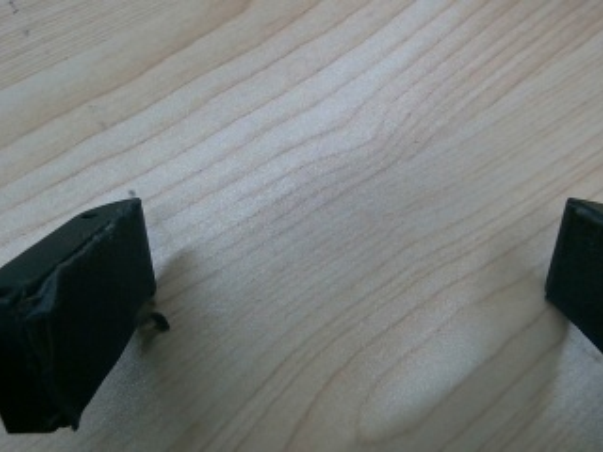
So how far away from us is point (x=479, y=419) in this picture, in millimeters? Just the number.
82
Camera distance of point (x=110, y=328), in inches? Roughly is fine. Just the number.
3
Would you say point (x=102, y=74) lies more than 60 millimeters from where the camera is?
Yep.
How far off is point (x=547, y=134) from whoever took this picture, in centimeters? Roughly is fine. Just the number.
11
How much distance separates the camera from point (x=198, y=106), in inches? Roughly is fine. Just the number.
5
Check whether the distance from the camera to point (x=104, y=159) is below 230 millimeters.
Yep.
